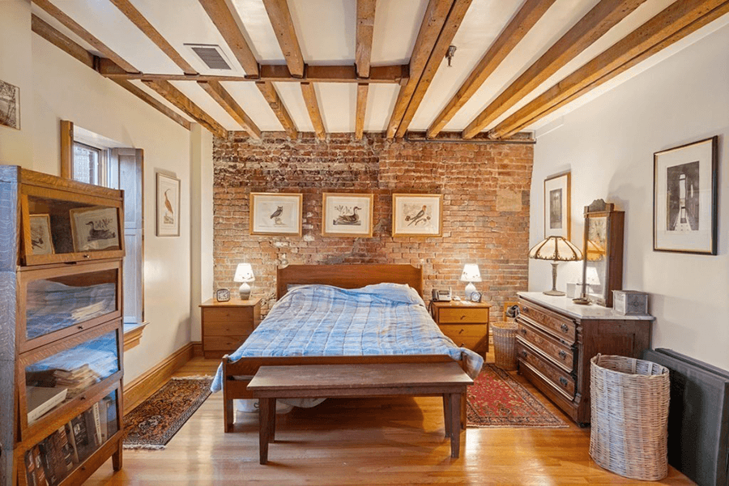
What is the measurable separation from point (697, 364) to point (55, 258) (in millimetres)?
3547

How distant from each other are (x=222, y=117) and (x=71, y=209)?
93.2 inches

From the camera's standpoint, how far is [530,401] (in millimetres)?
3180

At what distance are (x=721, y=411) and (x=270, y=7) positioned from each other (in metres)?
3.13

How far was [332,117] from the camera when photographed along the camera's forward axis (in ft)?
12.9

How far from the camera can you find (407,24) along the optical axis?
7.01 feet

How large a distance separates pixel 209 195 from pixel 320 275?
1.66 metres

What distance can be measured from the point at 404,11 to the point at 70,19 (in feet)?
6.01

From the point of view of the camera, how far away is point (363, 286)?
446 cm

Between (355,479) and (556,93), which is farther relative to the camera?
(556,93)

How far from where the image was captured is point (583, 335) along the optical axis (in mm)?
2688

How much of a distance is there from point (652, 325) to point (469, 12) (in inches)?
96.2

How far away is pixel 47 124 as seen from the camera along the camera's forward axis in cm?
229

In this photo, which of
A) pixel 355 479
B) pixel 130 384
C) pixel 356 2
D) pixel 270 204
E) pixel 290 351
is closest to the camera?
pixel 356 2

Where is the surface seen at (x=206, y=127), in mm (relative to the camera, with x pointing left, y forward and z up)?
(1715, 4082, 1257)

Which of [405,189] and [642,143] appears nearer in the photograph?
[642,143]

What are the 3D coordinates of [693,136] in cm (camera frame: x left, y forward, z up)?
(-208, 237, 67)

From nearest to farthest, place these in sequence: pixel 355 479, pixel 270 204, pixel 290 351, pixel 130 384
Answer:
pixel 355 479 < pixel 290 351 < pixel 130 384 < pixel 270 204

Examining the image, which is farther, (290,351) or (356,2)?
(290,351)

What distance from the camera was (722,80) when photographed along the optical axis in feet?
7.16

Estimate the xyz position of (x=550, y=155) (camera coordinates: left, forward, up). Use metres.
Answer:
(-2.09, 4.21, 0.99)

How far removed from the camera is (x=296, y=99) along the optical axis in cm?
340

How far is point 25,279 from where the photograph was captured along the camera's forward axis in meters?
1.60
